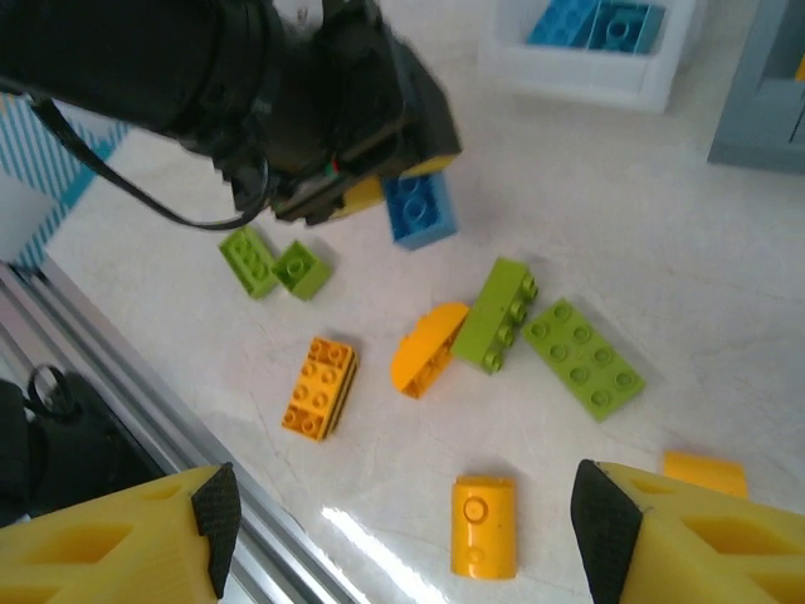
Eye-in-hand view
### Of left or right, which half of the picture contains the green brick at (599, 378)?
right

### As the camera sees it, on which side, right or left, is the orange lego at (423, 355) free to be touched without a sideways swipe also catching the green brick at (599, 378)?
left

